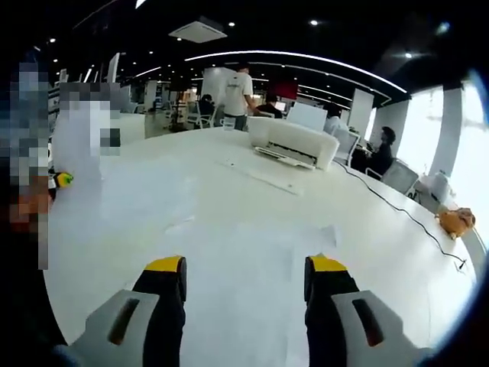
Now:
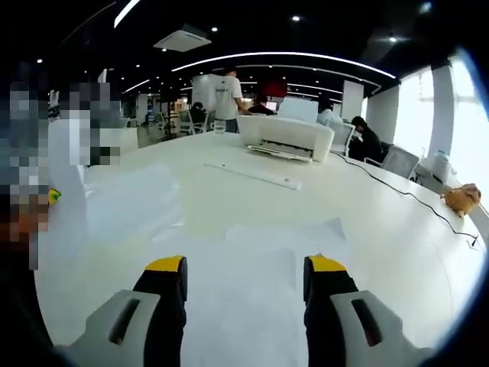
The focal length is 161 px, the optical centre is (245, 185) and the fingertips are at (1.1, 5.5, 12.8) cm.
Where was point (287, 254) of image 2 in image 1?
[286, 256]
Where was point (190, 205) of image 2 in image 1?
[202, 201]
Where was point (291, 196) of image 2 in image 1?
[293, 201]
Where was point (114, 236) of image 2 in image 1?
[129, 225]
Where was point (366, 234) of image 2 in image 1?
[357, 244]
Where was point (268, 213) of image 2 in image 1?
[273, 215]
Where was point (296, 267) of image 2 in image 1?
[295, 266]
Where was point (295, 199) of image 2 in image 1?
[296, 205]
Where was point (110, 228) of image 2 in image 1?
[124, 217]
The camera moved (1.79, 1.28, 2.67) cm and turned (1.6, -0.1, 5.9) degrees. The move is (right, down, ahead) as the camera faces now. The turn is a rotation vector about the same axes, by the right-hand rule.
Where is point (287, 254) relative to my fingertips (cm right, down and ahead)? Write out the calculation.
In image 1: (286, 256)
Lens distortion: small
Without the rotation = (286, 256) rotated by (-1.6, 0.1, -5.9) degrees = (294, 257)
Shift in x = 294 - 287 = 7 px, too small to triangulate
Depth by eye ≈ 19.8 cm
Right of the camera ≈ 5.7 cm
Down from the camera ≈ 9.3 cm
Offset = (right, down, depth) - fingertips = (5.7, 9.3, 19.8) - (1.1, 5.5, 12.8) = (4.6, 3.8, 7.0) cm
Between the fingers? no
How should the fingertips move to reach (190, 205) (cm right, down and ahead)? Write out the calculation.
In image 1: (202, 201)
Lens distortion: small
Without the rotation = (202, 201) rotated by (-1.6, 0.1, -5.9) degrees = (204, 210)
Shift in x = 204 - 190 = 14 px
Pixels from centre = 204 - 245 = -41 px
Depth = (focal length · move right - pixels from centre · move ahead) / shift = (161 · 1.79 - (-41) · 2.67) / 14 = (288.19 - (-109.47)) / 14 = 397.66 / 14 = 28.4 cm
Right of the camera ≈ -10.0 cm
Down from the camera ≈ 3.6 cm
Offset = (right, down, depth) - fingertips = (-10.0, 3.6, 28.4) - (1.1, 5.5, 12.8) = (-11.1, -1.9, 15.6) cm
Between the fingers? no
